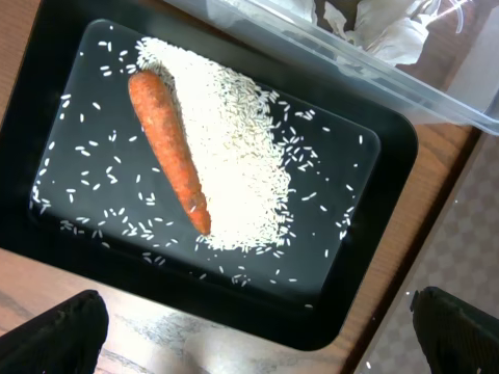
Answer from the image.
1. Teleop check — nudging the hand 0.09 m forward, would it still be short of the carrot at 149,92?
yes
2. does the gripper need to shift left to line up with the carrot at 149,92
yes
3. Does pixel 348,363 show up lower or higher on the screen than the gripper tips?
lower
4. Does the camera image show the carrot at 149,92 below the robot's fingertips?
no
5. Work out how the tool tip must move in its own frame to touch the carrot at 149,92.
left by 0.075 m / up by 0.028 m / forward by 0.169 m
